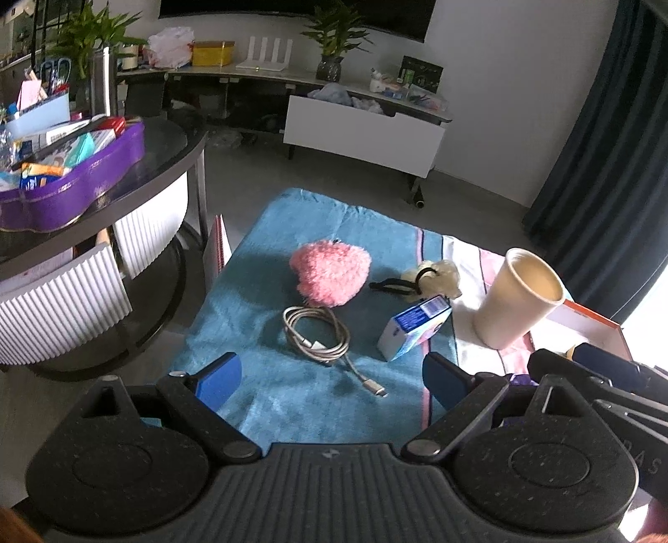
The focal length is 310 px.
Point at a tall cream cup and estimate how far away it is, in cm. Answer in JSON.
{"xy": [527, 289], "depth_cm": 26.6}
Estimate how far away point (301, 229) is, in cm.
42.1
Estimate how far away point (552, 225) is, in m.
1.217
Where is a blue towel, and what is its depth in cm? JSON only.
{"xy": [286, 398], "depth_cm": 25.0}
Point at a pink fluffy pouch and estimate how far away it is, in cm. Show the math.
Pixel: (332, 270)
Opposite edges: (298, 280), (370, 262)
Size in pixels = sqrt((370 - 298)^2 + (280 - 262)^2) = 74 px
Real size: about 7.6 cm
Depth = focal length * real size / size in pixels = 310 * 7.6 / 74 = 31.8 cm
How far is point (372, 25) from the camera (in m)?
0.998
